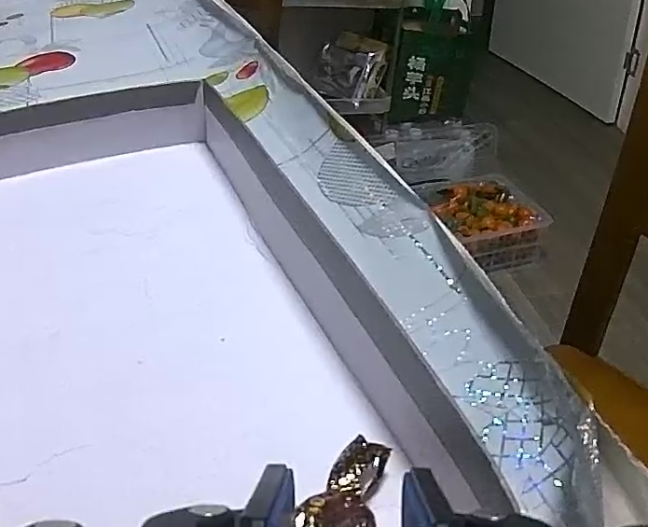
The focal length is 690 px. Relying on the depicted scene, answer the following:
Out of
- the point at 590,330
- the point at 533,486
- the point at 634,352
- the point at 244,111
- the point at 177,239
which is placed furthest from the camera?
the point at 634,352

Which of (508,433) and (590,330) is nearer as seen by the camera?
(508,433)

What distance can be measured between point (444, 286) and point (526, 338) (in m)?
0.04

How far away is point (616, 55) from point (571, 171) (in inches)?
24.73

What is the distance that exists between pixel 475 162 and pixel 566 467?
5.400 ft

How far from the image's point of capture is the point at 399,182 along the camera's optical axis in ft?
1.00

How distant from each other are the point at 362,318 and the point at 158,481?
0.09 m

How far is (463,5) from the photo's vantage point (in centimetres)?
155.5

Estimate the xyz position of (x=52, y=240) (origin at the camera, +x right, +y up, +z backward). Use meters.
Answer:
(-0.126, 0.012, -0.306)

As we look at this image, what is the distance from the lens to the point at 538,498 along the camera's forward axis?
0.579 feet

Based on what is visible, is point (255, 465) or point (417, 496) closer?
point (417, 496)

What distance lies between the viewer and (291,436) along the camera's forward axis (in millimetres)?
217

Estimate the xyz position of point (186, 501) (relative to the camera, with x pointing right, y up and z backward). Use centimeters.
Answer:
(-4.1, -7.0, -19.5)

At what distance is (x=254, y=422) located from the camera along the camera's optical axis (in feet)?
0.73

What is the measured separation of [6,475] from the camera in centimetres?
19.8

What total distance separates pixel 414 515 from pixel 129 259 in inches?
8.29

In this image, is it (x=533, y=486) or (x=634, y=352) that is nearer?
(x=533, y=486)

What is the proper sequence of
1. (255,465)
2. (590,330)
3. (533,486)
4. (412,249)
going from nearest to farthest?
(533,486)
(255,465)
(412,249)
(590,330)

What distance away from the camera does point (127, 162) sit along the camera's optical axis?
0.37 m

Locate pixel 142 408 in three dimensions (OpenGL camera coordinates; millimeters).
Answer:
(-62, -48, -225)

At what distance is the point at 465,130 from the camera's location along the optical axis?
173.0 centimetres

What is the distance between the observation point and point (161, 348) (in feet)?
0.82

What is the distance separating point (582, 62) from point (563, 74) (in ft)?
0.42
